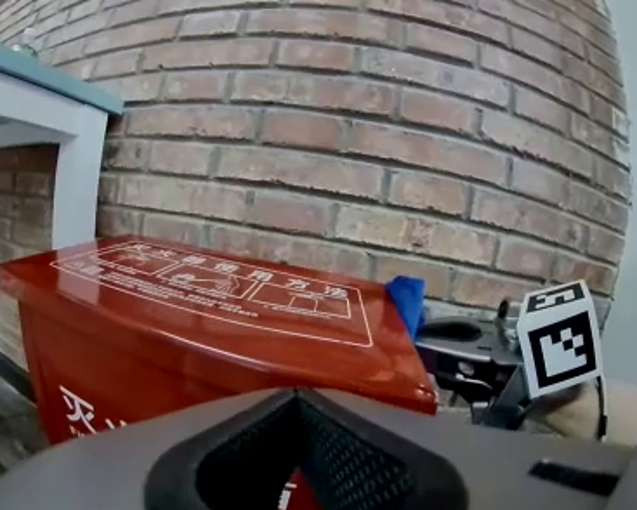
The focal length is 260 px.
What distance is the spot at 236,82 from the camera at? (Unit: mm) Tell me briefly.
Measured from the camera, the spot at 236,82 is 341 mm away.
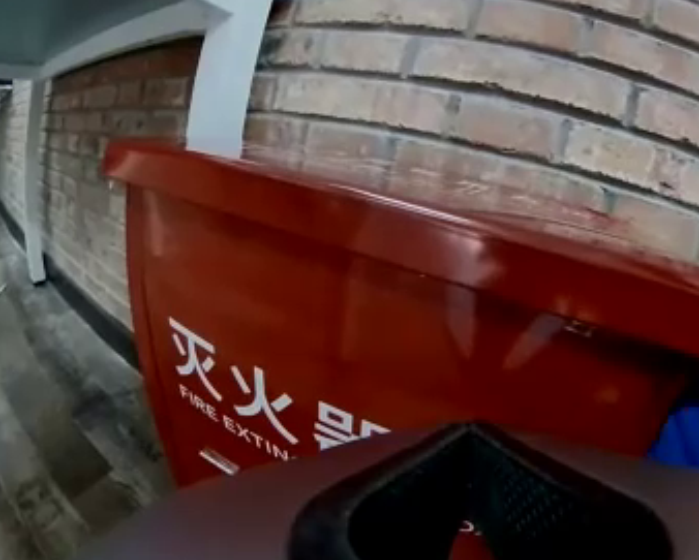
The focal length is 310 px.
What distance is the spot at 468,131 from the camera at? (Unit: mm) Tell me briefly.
Measured from the camera, the spot at 468,131 is 291 mm away.
